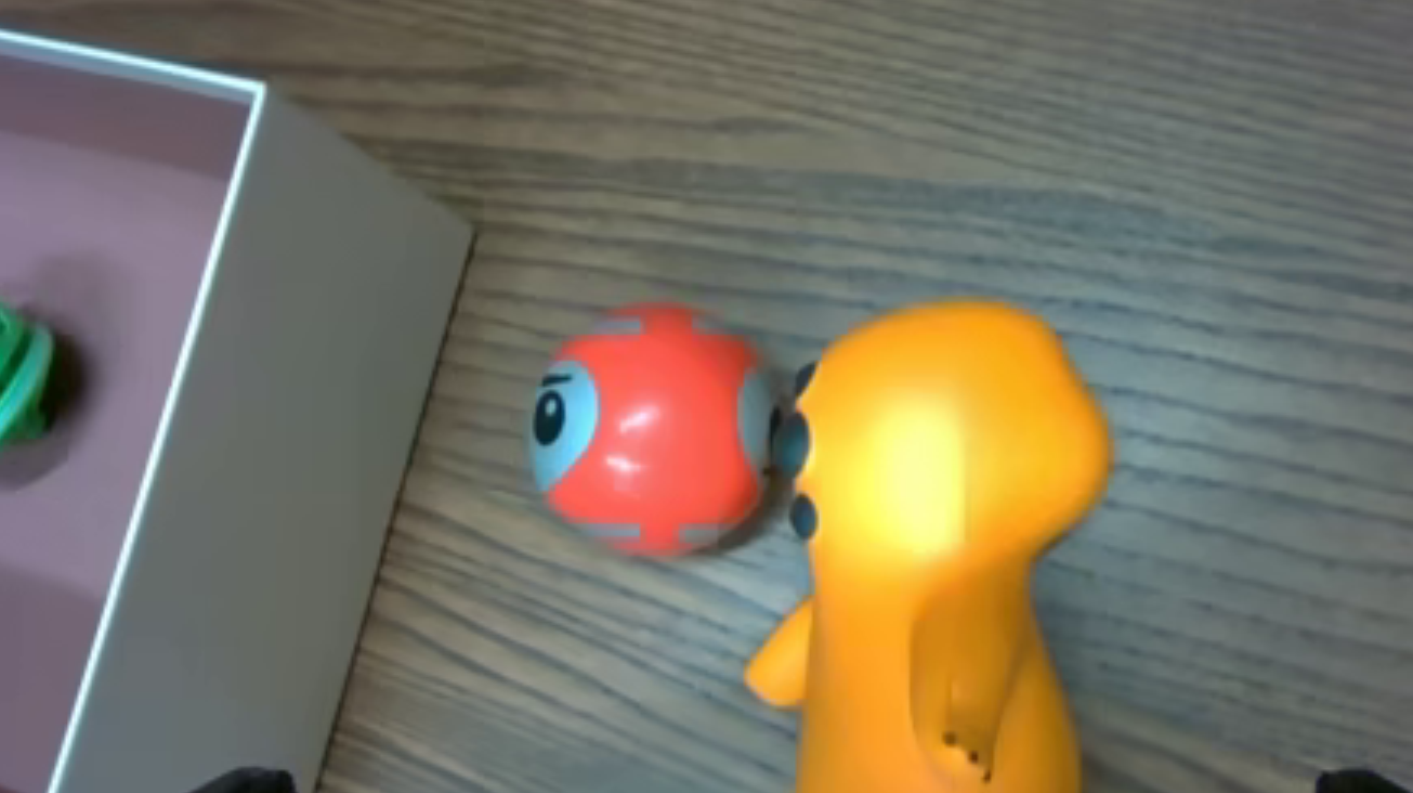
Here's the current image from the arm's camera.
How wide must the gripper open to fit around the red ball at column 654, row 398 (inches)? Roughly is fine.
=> 2 in.
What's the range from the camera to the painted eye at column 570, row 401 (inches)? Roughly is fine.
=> 9 in.
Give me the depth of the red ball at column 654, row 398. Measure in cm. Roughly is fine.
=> 23 cm.
